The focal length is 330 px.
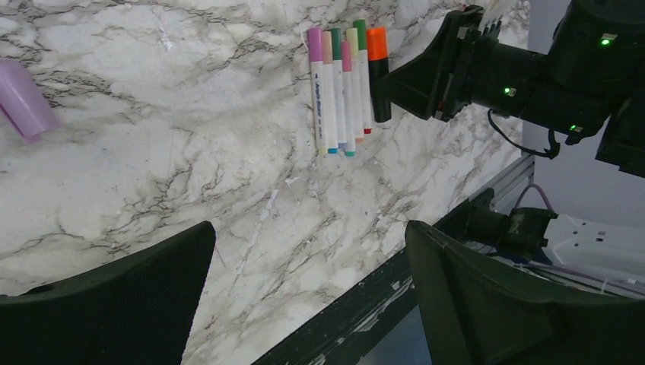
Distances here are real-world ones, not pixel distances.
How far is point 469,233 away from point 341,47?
0.43 meters

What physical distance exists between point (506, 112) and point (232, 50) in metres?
0.25

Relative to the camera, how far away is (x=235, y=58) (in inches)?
10.90

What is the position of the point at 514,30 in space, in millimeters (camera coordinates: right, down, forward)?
(355, -294, 612)

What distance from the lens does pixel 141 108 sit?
23.8 cm

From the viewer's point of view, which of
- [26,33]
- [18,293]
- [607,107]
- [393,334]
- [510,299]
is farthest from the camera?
[393,334]

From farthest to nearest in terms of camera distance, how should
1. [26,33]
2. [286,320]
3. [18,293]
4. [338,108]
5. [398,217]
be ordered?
1. [398,217]
2. [286,320]
3. [338,108]
4. [18,293]
5. [26,33]

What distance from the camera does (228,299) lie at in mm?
317

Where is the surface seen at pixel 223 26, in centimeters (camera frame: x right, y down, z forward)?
(-8.3, -12.9, 26.5)

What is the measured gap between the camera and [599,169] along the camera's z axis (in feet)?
2.29

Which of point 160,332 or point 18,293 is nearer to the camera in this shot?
point 160,332

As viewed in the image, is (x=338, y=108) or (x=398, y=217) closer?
(x=338, y=108)

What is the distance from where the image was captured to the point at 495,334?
7.5cm

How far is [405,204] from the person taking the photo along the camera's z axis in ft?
1.58

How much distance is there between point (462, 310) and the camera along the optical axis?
0.301ft

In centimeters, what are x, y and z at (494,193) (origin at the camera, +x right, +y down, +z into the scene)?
(35.1, 1.4, 68.4)

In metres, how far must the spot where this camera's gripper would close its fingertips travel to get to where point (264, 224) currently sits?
0.19

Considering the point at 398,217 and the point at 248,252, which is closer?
the point at 248,252

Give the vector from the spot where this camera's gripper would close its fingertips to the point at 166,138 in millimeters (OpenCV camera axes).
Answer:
(-115, -56, 104)

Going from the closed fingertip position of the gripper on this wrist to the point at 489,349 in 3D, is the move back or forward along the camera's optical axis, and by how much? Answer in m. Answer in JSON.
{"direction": "back", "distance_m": 0.072}

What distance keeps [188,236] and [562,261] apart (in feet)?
1.79

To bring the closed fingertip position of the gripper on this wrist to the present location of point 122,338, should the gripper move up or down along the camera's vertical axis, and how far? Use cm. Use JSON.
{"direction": "down", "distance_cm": 1.9}

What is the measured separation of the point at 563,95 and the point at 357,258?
283 millimetres

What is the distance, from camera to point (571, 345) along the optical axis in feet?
0.18

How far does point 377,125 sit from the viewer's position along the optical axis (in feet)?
1.35

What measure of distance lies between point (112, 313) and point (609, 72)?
312 mm

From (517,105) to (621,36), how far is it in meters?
0.09
